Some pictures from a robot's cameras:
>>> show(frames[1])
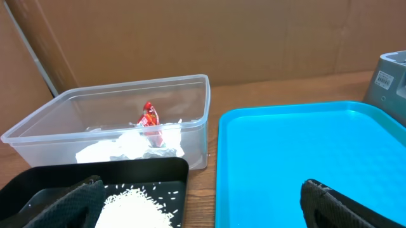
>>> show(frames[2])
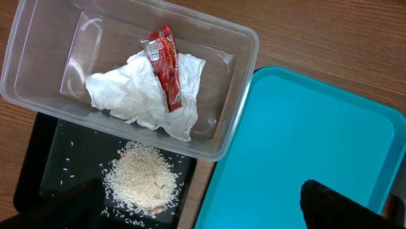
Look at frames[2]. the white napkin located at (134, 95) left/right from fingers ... Left by 119 mm
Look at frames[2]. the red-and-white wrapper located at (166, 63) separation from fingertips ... 284 mm
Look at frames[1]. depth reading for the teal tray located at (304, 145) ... 345 mm
